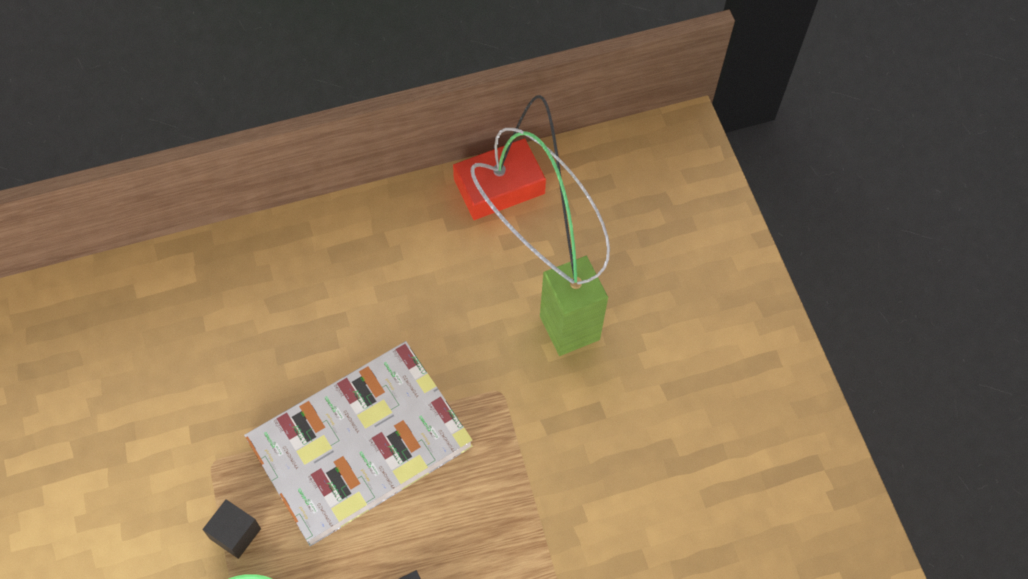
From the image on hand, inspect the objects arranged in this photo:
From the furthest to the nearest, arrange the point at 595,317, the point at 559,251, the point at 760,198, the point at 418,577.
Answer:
1. the point at 760,198
2. the point at 559,251
3. the point at 595,317
4. the point at 418,577

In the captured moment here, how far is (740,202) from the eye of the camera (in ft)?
6.02

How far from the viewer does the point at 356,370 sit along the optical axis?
66.28 inches

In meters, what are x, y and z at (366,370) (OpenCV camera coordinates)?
(-0.194, 0.107, 1.684)

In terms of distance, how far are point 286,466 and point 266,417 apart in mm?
87

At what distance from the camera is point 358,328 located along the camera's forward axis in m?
1.74

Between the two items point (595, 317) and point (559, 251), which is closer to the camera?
point (595, 317)

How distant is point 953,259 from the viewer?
281.4 cm

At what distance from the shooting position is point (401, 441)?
1642mm

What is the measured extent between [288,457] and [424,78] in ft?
5.06

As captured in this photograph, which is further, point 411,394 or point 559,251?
point 559,251

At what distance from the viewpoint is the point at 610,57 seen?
5.721 feet

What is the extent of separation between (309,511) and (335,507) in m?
0.03

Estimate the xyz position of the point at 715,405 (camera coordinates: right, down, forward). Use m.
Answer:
(0.268, 0.155, 1.698)

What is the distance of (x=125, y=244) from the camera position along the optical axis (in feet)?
5.85

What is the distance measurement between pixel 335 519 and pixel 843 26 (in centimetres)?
202.7

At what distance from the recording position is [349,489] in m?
1.61
